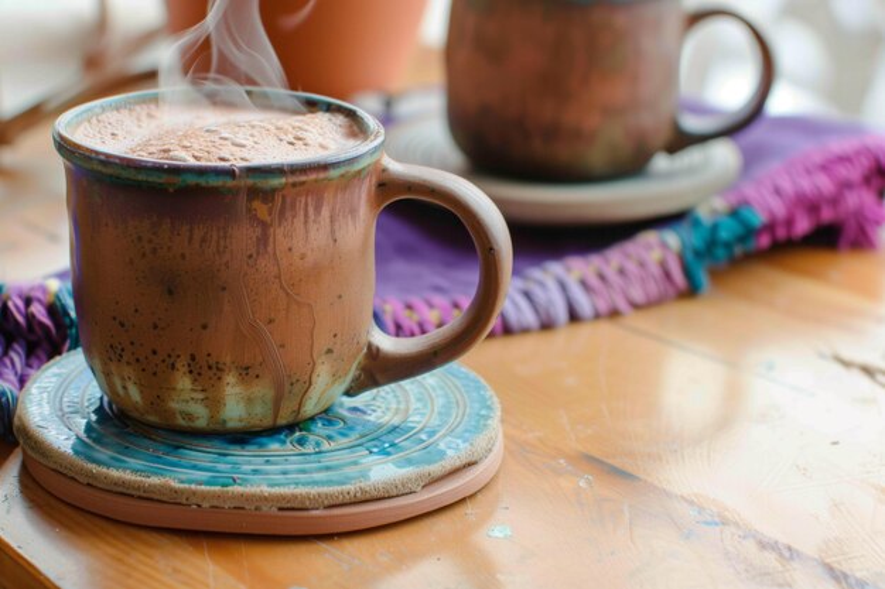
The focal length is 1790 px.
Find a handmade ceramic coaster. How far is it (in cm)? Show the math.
Pixel: (270, 465)
Endpoints: (24, 456), (499, 456)
Span in pixels = 499 - 24 = 475 px
Real span: about 13.3 cm
Distance from the camera = focal length * real span / span in pixels = 1790 * 13.3 / 475 = 50.1 cm
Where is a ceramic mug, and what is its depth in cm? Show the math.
Pixel: (253, 276)
Endpoints: (75, 276), (508, 280)
Span in pixels = sqrt((508 - 75)^2 + (280 - 276)^2) = 433 px
Real span: about 11.9 cm
Distance from the camera = focal length * real span / span in pixels = 1790 * 11.9 / 433 = 49.2 cm
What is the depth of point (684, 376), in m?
0.605
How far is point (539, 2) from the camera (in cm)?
68.3
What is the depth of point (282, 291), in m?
0.489
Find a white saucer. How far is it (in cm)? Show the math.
Pixel: (581, 197)
Endpoints: (389, 154), (728, 185)
Span in pixels = sqrt((728 - 389)^2 + (185 - 154)^2) = 340 px
Real span: about 13.5 cm
Distance from the camera = focal length * real span / span in pixels = 1790 * 13.5 / 340 = 71.1 cm
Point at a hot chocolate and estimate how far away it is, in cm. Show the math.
Pixel: (218, 134)
Endpoints: (77, 132), (362, 137)
Span in pixels = sqrt((362 - 77)^2 + (137 - 132)^2) = 285 px
Real span: about 8.1 cm
Distance from the camera = focal length * real span / span in pixels = 1790 * 8.1 / 285 = 50.9 cm
